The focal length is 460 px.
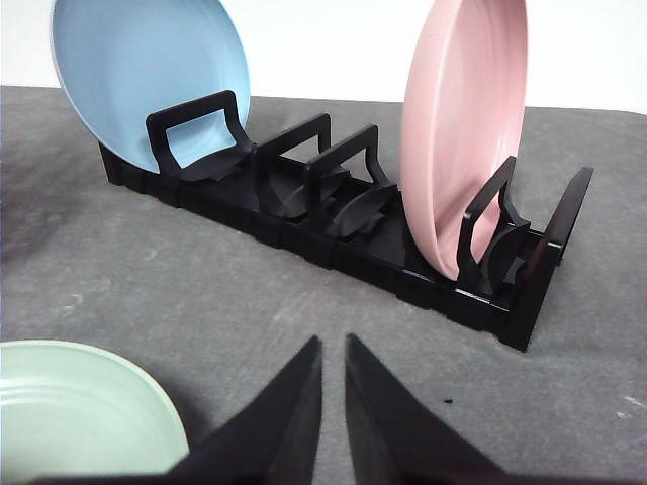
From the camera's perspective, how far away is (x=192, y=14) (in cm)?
45.2

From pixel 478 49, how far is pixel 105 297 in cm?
30.8

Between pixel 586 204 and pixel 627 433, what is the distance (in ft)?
0.857

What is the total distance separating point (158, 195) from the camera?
42.1 cm

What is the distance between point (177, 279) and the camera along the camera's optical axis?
1.078ft

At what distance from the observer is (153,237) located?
14.60 inches

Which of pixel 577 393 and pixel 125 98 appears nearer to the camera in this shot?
pixel 577 393

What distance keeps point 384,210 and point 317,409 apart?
1.007 feet

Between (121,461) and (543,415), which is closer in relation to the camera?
(121,461)

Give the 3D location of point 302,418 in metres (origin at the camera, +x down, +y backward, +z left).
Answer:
(0.033, -0.085, 0.005)

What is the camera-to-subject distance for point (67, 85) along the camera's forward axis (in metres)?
0.355

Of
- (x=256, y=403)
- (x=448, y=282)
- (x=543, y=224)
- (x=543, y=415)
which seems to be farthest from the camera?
(x=543, y=224)

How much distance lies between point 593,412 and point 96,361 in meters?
0.264

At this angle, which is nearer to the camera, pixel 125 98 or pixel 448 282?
pixel 448 282

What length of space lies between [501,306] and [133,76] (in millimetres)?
366

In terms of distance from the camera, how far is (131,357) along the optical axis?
0.882 ft

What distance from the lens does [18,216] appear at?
0.390m

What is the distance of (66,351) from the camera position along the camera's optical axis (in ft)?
0.783

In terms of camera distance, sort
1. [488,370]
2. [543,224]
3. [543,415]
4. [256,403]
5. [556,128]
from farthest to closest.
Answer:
[556,128] → [543,224] → [488,370] → [543,415] → [256,403]

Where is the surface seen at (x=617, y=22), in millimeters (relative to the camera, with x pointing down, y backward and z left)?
(-289, -603, -376)

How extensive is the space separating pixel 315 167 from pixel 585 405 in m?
0.221

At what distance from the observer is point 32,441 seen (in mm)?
218

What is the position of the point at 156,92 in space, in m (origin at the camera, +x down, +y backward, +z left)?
(-0.140, -0.432, 0.165)
